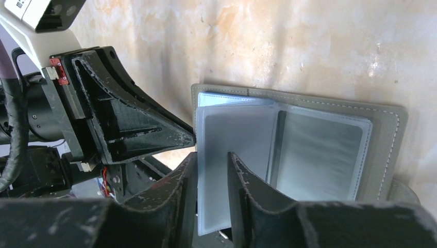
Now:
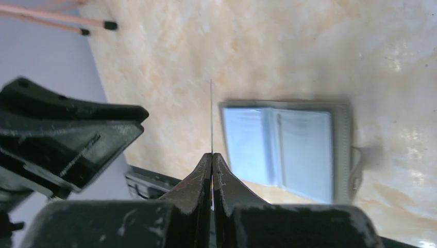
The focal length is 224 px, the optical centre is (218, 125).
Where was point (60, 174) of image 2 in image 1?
moved
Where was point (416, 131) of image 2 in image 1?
out of view
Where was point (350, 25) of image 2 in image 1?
out of view
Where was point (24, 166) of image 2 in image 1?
moved
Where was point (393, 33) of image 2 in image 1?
out of view
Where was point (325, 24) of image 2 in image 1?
out of view
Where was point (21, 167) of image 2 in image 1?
moved
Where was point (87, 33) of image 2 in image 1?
out of view
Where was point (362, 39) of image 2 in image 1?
out of view
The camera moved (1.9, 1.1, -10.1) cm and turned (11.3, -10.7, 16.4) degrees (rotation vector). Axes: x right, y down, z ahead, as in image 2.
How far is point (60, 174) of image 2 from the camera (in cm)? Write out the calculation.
Match in image 1: it moved, so can't triangulate
Estimated depth ≈ 18.8 cm
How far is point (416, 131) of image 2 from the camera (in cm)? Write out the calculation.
Match in image 1: out of view, so can't triangulate
Estimated depth ≈ 16.0 cm
